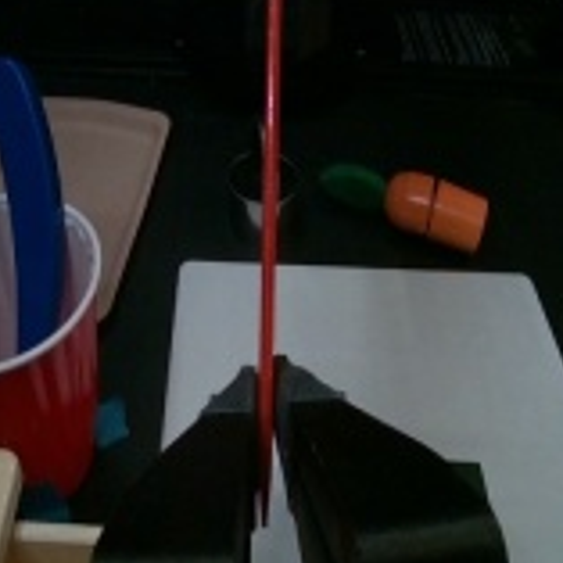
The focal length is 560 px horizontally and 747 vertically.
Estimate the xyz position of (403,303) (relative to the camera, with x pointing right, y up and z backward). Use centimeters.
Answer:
(8.6, -1.2, -39.8)

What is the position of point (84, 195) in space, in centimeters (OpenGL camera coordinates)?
(-16.2, 5.3, -44.6)

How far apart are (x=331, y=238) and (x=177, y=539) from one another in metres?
0.38

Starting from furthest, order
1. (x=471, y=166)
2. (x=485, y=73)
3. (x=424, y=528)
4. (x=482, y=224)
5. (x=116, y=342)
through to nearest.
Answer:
(x=485, y=73) → (x=471, y=166) → (x=482, y=224) → (x=116, y=342) → (x=424, y=528)

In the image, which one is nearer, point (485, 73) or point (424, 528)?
point (424, 528)

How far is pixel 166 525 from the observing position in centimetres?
7.5

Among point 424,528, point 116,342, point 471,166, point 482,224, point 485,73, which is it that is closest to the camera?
point 424,528

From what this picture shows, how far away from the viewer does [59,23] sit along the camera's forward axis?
0.64m

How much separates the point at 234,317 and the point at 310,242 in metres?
0.09

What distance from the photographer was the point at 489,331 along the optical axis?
385 millimetres

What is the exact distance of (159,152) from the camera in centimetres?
48.6

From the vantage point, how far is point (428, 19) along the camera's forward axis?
694 millimetres

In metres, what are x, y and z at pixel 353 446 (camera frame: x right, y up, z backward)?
(0.012, -0.021, -0.094)

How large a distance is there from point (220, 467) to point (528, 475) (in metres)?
0.28

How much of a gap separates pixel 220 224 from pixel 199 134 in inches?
4.32

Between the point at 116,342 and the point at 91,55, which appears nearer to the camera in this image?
the point at 116,342

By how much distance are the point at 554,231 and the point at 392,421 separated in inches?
8.83

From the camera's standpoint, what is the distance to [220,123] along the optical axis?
1.751 ft

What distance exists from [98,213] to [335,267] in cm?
18.9

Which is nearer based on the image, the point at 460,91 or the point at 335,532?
the point at 335,532

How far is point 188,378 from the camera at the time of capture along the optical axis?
34.5cm

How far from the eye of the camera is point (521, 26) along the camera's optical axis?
692 mm

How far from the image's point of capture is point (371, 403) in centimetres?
34.3
